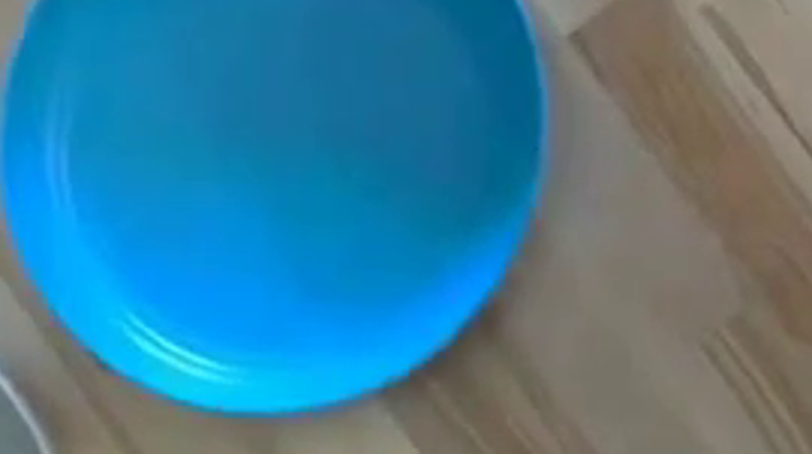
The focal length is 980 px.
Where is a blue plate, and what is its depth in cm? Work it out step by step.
Pixel: (272, 97)
Edges: (4, 130), (545, 130)
Size in the image = 545 - 4 = 541 px
True size: about 19.8 cm
Distance = focal length * true size / size in the image = 980 * 19.8 / 541 = 35.9 cm
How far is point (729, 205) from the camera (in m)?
0.349
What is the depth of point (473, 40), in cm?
34.7
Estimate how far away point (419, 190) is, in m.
0.357
